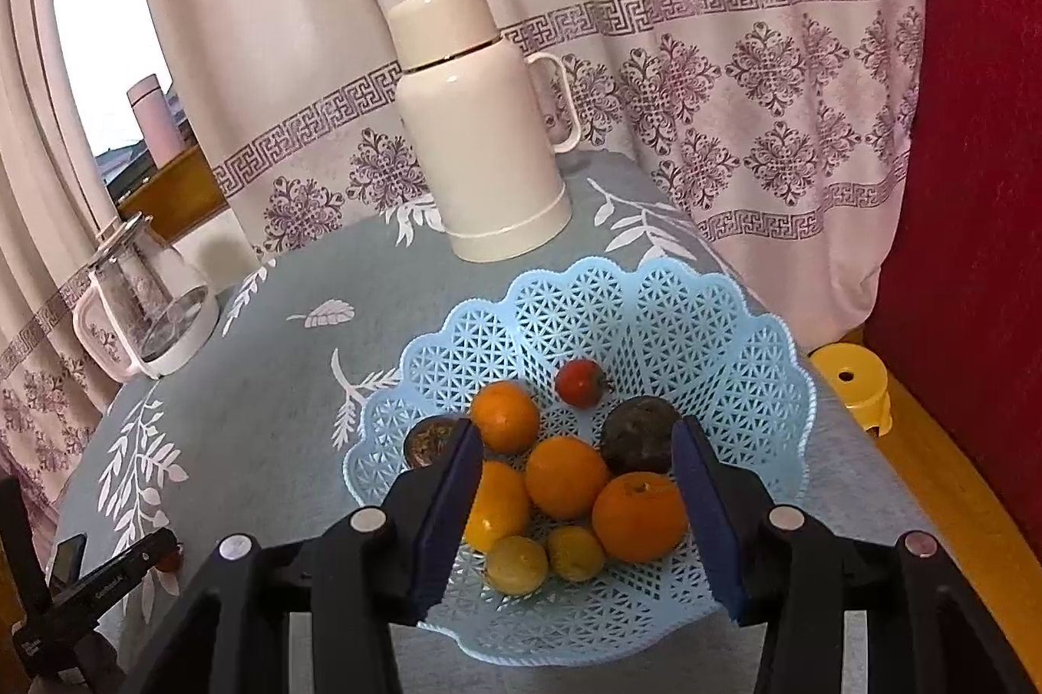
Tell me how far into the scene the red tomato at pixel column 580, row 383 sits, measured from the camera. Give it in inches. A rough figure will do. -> Approx. 10 in
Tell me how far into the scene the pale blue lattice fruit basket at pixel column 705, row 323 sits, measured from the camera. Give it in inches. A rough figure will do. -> Approx. 10 in
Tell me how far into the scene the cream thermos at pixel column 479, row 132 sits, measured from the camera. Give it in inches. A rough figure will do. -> Approx. 14 in
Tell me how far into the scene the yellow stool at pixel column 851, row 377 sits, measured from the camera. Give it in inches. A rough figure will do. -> Approx. 35 in
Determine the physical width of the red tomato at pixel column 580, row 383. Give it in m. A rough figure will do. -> Approx. 0.03 m
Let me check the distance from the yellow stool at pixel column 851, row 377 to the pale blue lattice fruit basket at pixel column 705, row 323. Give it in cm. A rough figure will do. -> Approx. 85 cm
